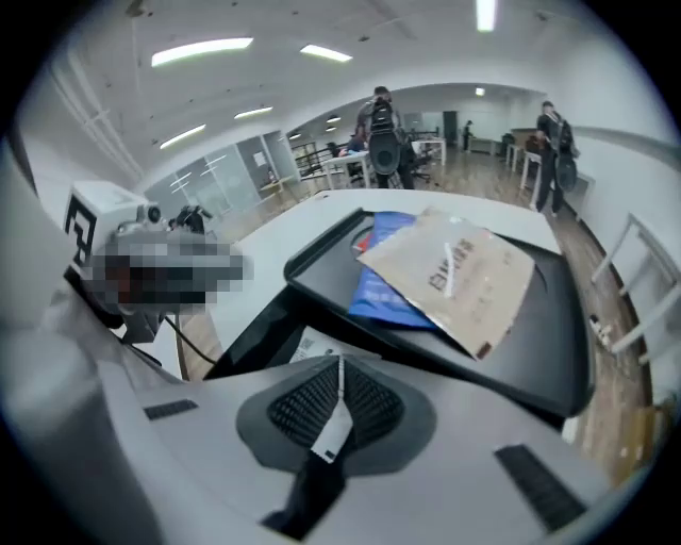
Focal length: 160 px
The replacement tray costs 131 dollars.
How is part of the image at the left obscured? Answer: An area at the left is pixelated, so its details are hidden.
Checking: how far is the surface at (x=343, y=314) from my camera right now? I need it in centimeters. Reply in plain English. Answer: I'd estimate 11.1cm.
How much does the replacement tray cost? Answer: The replacement tray costs 131 dollars.
How far away does the surface at (x=219, y=254) sit from the point where this was shot? I need it in centimeters. Reply in plain English. Answer: Maybe 12.7cm.
Let me know the depth of the surface at (x=213, y=179). I need it in centimeters. Reply in plain English. Answer: About 354.7cm.
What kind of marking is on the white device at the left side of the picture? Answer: It has a black and white square marker pattern on it.
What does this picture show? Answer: A fisheye view of a bright indoor room shows a black tray holding a tan packet and a blue packet on a white table, with people in the background.
How far away does the tan packet near (x=458, y=271) sit from the point where this was shot? I need it in centimeters. Reply in plain English. Answer: Approximately 8.4cm.
